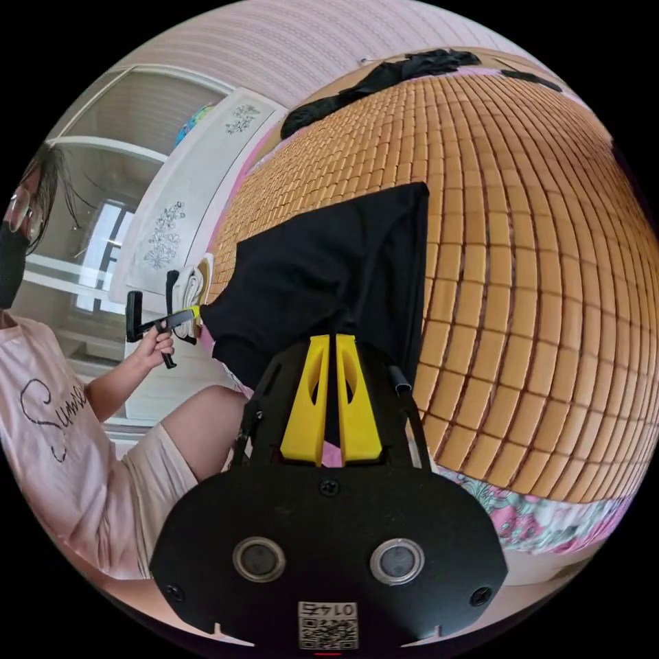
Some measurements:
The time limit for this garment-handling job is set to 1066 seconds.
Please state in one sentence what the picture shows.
The picture shows a fisheye view of a black garment lying on a tiled mat, with a gripper in the foreground and a seated person at the left holding a similar tool.
Along the viewing direction, how far away is the surface at column 418, row 290? In cm, please. A rough figure will do.
15 cm
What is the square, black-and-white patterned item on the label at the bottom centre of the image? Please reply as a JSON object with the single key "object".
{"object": "QR code"}
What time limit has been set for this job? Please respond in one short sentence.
The time limit is 1066 seconds.
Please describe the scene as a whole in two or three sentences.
A black gripper with yellow fingers points towards a black garment spread on a tan mat made of small rectangular tiles, and further black fabric lies at the far side of the mat. At the left, a person in a pale pink top and light shorts holds another black and yellow tool. White panels with floral drawings and a glazed partition stand behind.
